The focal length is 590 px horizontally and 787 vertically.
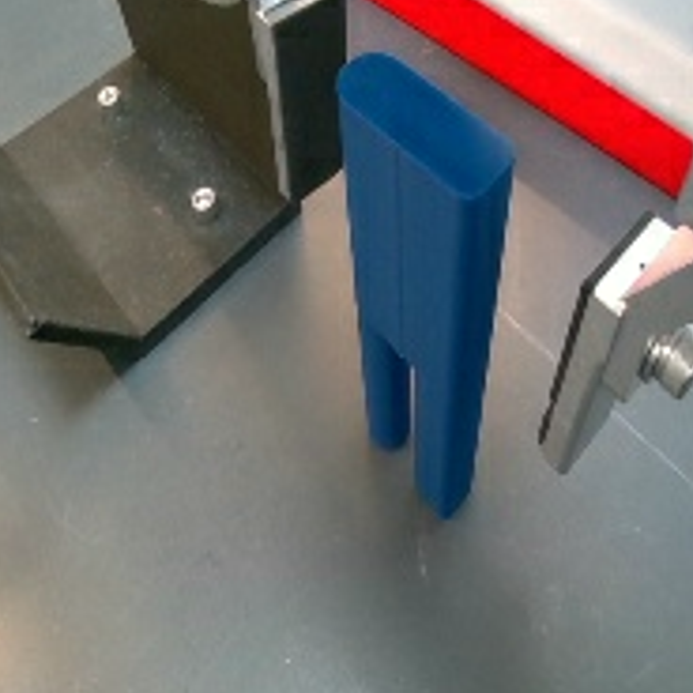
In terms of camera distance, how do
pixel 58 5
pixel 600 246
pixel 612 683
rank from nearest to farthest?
1. pixel 612 683
2. pixel 600 246
3. pixel 58 5

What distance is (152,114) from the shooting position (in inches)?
11.00

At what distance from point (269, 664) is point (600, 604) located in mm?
98

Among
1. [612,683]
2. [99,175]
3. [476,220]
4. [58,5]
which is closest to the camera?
[476,220]

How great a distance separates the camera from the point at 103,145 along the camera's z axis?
273mm

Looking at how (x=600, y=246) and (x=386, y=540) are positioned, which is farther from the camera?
(x=600, y=246)

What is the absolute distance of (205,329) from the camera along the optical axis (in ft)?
0.749

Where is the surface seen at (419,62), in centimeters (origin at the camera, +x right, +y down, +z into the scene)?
(3.6, -10.4, 29.3)

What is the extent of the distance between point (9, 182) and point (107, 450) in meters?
0.106

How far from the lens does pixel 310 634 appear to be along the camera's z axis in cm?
17.0

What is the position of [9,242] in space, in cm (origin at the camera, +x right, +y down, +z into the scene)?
(-11.7, -2.7, 21.6)

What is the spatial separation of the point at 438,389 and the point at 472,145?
0.161 ft

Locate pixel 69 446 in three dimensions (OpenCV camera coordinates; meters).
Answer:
(-0.096, 0.026, 0.210)

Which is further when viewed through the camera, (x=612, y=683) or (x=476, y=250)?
(x=612, y=683)

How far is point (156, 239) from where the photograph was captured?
243 millimetres

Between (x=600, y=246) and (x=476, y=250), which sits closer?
(x=476, y=250)

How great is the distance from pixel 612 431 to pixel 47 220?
8.87 inches

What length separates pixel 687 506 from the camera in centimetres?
17.6

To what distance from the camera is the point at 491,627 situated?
0.544 feet

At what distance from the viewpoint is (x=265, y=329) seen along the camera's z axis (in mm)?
225

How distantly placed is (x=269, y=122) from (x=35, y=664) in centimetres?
15.5

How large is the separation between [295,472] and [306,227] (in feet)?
0.281

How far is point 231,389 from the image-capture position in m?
0.214
